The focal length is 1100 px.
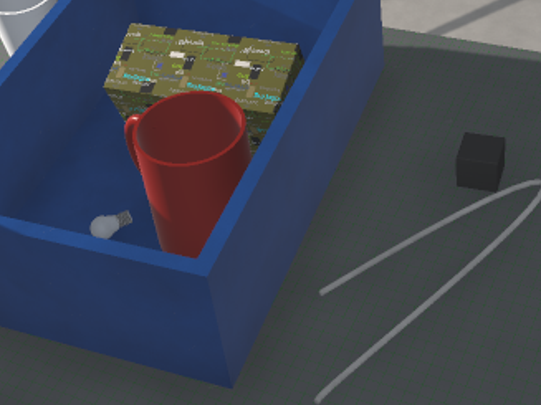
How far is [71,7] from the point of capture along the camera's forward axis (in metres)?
0.963

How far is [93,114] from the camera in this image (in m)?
1.028

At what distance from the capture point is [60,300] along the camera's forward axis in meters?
0.796

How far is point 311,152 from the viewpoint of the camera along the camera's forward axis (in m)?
0.872

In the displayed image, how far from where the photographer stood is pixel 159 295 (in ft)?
2.440

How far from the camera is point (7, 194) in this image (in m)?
0.922

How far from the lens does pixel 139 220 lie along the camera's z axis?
0.920m

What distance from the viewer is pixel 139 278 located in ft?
2.424

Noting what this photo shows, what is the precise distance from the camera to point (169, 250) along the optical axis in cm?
87.5
